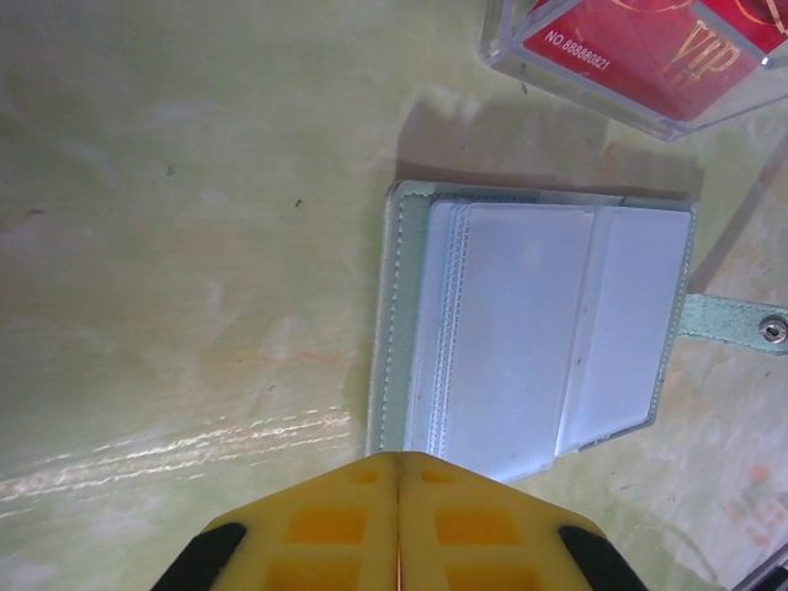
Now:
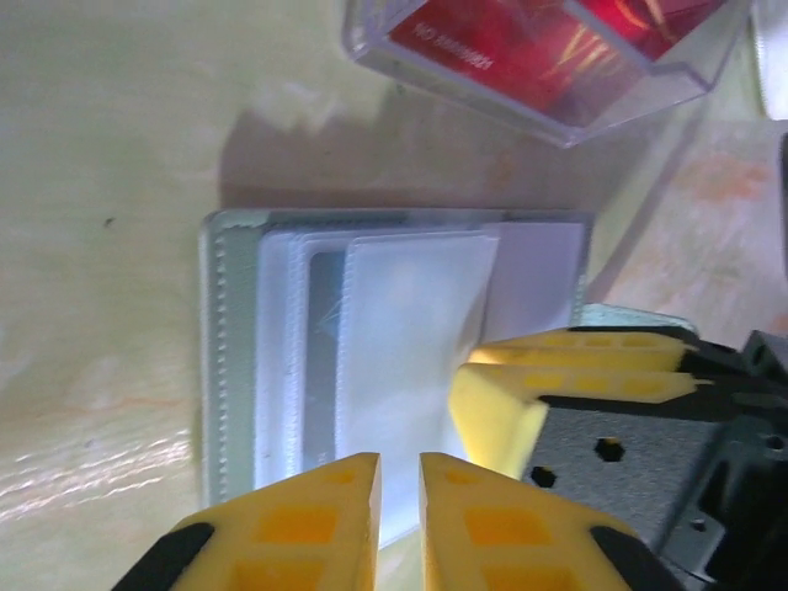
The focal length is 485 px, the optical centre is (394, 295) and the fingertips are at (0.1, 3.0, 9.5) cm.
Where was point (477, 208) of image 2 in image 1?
[593, 193]
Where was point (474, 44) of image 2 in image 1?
[595, 47]
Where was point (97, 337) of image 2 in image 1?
[284, 299]
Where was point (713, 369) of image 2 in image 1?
out of view
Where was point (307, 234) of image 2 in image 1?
[464, 205]
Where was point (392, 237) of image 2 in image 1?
[525, 212]
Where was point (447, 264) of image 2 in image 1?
[567, 240]
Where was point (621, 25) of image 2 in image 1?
[739, 22]
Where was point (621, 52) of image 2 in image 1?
[735, 47]
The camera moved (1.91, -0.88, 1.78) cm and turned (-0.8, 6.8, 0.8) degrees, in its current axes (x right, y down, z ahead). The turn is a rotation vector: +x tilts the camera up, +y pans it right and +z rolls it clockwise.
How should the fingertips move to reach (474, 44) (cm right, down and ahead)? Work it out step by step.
Same point in image 1: (595, 47)
Lens distortion: small
With the camera's turn undone = (595, 47) rotated by (0.8, -6.8, -0.8) degrees = (528, 46)
Disparity in x = 528 − 474 = 54 px
Pixels from centre = 528 − 394 = 134 px
Depth = (focal length × move right − pixels from centre × move ahead) / disparity = (485 × 1.91 − 134 × 1.78) / 54 = (926.35 − 238.52) / 54 = 687.83 / 54 = 12.7 cm
Right of the camera = (x − centre x) × depth / focal length = (474 − 394) × 12.7 / 485 = 2.1 cm
Down from the camera = (y − centre y) × depth / focal length = (44 − 295) × 12.7 / 485 = -6.6 cm
From the fingertips = (right, down, depth) − fingertips = (2.1, -6.6, 12.7) − (0.1, 3.0, 9.5) = (2.0, -9.6, 3.2) cm
Would closing now pinch that exact spot? no
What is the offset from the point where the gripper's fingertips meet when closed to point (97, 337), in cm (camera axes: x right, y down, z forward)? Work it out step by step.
Same point in image 1: (284, 299)
Lens distortion: small
With the camera's turn undone = (284, 299) rotated by (0.8, -6.8, -0.8) degrees = (222, 294)
Disparity in x = 222 − 97 = 125 px
Pixels from centre = 222 − 394 = -172 px
Depth = (focal length × move right − pixels from centre × move ahead) / disparity = (485 × 1.91 − (-172) × 1.78) / 125 = (926.35 − (-306.16)) / 125 = 1232.51 / 125 = 9.9 cm
Right of the camera = (x − centre x) × depth / focal length = (97 − 394) × 9.9 / 485 = -6.1 cm
Down from the camera = (y − centre y) × depth / focal length = (337 − 295) × 9.9 / 485 = 0.9 cm
From the fingertips = (right, down, depth) − fingertips = (-6.1, 0.9, 9.9) − (0.1, 3.0, 9.5) = (-6.2, -2.1, 0.4) cm
Would closing now pinch that exact spot? no
